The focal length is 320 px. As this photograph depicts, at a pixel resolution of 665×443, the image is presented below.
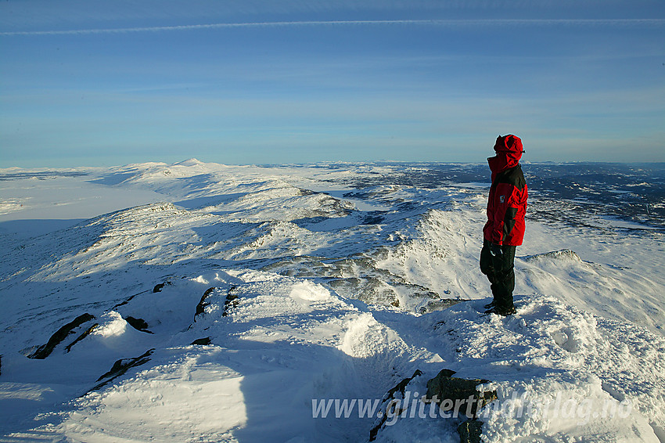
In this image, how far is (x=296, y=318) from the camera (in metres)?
6.33

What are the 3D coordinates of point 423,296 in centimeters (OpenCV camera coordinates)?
(410, 336, 1455)

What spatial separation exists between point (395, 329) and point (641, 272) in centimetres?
3168

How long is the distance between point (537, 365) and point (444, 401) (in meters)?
1.83

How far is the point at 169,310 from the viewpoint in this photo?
28.0ft

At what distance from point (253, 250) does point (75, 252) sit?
1584 centimetres

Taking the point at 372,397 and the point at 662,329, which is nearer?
the point at 372,397

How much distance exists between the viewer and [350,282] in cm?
1507

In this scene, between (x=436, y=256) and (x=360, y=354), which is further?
(x=436, y=256)

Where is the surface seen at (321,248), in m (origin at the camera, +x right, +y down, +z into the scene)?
(-0.94, 2.40, 28.78)

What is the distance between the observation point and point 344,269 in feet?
63.8

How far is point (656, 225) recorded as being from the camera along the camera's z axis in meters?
47.3

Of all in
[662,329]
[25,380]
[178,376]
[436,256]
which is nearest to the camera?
[178,376]

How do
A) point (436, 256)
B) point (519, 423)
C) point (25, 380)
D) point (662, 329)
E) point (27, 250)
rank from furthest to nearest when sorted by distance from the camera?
point (27, 250)
point (436, 256)
point (662, 329)
point (25, 380)
point (519, 423)

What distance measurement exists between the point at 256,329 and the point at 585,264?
2991cm

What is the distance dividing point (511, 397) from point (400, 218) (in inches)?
1567

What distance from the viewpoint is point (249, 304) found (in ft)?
22.2

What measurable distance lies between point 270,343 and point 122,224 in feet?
125

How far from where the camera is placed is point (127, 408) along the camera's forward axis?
136 inches

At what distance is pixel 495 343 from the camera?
5.03 meters

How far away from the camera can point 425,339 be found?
5852 mm

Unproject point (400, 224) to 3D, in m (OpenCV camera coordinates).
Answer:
(7.72, 0.31, 36.53)

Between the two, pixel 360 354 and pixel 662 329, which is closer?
pixel 360 354
